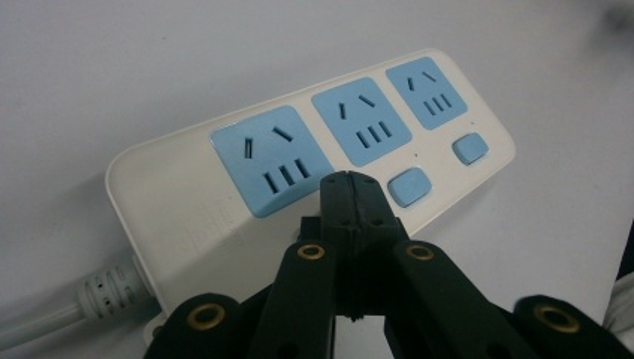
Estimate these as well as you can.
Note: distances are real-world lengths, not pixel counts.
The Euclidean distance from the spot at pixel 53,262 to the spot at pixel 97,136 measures 1.9 inches.
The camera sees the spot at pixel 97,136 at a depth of 5.0 inches.
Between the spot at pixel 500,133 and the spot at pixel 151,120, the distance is 6.4 inches.
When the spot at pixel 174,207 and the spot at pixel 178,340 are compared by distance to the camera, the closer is the spot at pixel 178,340.
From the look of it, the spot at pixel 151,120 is 5.4 inches from the camera.
